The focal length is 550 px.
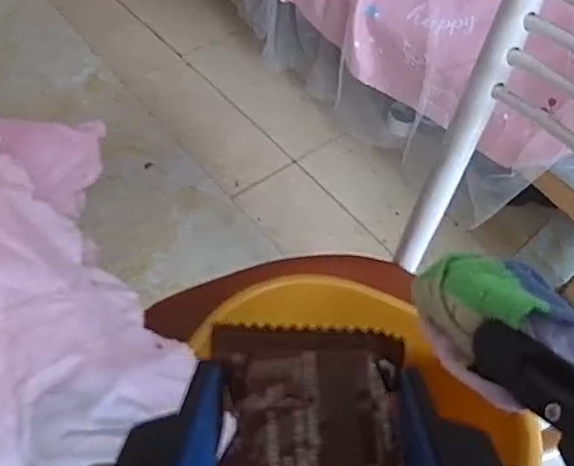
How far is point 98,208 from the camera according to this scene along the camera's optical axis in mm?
1142

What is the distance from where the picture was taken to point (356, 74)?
1154 mm

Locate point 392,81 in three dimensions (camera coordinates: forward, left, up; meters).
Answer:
(1.123, -0.223, 0.325)

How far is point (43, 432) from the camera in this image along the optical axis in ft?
0.540

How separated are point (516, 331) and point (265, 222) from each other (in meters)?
1.019

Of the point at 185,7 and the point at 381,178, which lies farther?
the point at 185,7

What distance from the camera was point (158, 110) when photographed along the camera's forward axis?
132.7 cm

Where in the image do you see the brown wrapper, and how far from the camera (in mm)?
(314, 456), 104 mm

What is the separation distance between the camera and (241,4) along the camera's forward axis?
1411 millimetres

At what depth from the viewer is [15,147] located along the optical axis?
261 mm

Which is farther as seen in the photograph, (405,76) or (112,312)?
(405,76)

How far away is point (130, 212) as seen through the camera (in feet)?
3.751

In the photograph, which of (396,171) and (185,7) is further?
(185,7)

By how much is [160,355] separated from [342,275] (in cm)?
40.1

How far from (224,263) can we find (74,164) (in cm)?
77.8

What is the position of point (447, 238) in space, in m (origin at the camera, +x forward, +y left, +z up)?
(1.174, -0.356, -0.010)

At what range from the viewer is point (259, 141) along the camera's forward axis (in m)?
1.297

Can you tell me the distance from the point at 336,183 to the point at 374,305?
0.916 m
